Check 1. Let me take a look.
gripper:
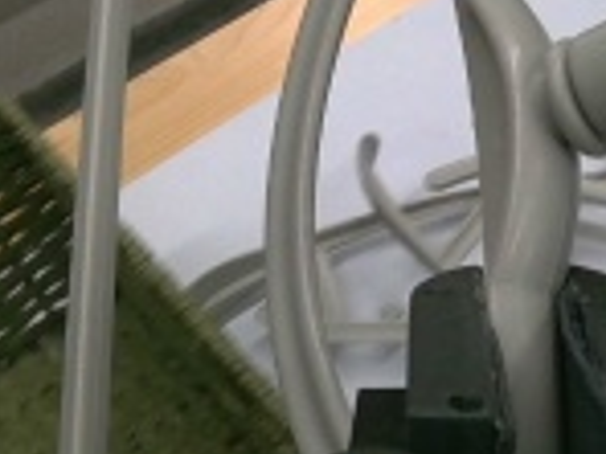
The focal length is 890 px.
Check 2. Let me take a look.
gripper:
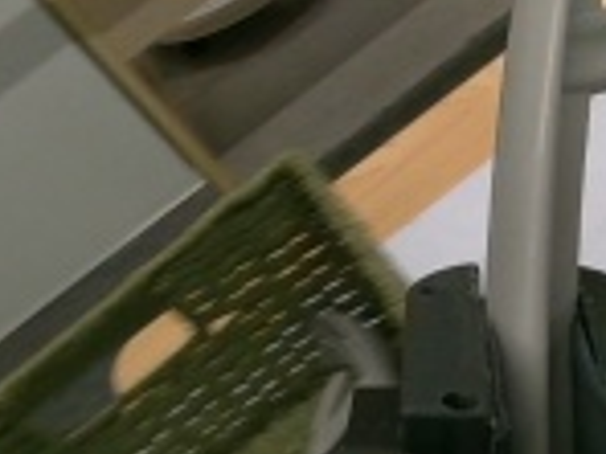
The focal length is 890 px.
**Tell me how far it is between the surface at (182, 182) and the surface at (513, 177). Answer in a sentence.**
Between the surface at (182, 182) and the surface at (513, 177), the distance is 1536 millimeters.

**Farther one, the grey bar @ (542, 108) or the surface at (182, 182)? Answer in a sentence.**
Of the grey bar @ (542, 108) and the surface at (182, 182), the one with the larger depth is the surface at (182, 182).

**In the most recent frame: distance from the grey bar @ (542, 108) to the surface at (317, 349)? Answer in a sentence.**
The estimated distance from the surface at (317, 349) to the grey bar @ (542, 108) is 353 millimeters.

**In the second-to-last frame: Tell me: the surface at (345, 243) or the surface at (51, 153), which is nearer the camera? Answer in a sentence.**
Of the surface at (345, 243) and the surface at (51, 153), nearest the camera position is the surface at (51, 153).

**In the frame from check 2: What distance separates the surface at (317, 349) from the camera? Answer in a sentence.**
Relative to the camera, the surface at (317, 349) sits at a depth of 434 millimeters.

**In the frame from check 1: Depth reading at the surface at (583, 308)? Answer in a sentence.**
The distance from the camera to the surface at (583, 308) comes out to 93 millimeters.

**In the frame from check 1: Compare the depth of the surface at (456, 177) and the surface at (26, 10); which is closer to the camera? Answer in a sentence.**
Of the two, the surface at (456, 177) and the surface at (26, 10), the one nearest the camera is the surface at (456, 177).

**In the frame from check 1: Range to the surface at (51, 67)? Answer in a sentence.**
The depth of the surface at (51, 67) is 1584 millimeters.

